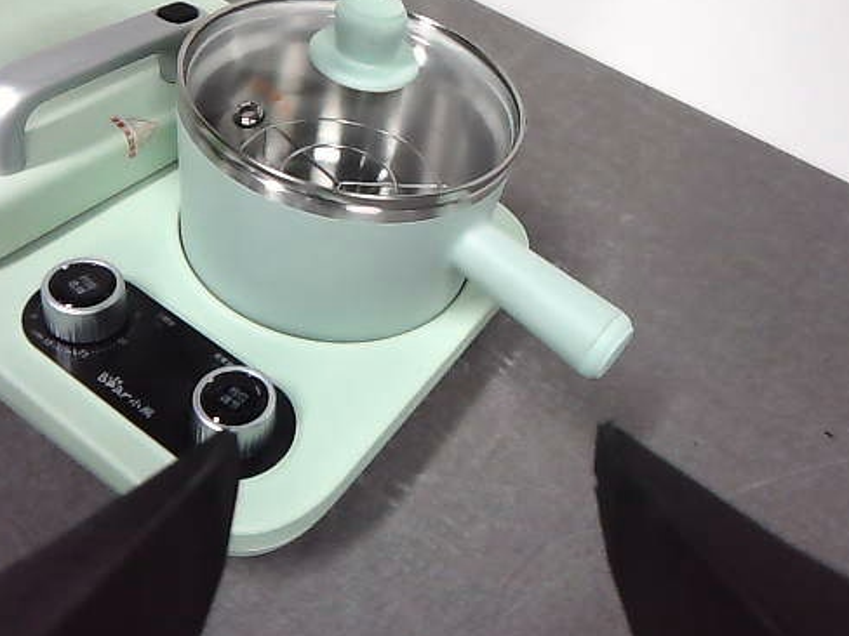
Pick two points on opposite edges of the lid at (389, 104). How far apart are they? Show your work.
Real size: about 15.7 cm
Endpoints: (180, 104), (521, 104)
Size in pixels = 521 - 180 = 341 px
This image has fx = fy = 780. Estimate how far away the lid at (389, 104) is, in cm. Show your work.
Distance from the camera = focal length * real size / size in pixels = 780 * 15.7 / 341 = 35.9 cm
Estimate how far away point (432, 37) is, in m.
0.39
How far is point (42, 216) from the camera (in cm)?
36.5
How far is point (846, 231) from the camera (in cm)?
62.7
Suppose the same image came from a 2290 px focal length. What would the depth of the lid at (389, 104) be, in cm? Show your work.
Distance from the camera = focal length * real size / size in pixels = 2290 * 15.7 / 341 = 105.4 cm
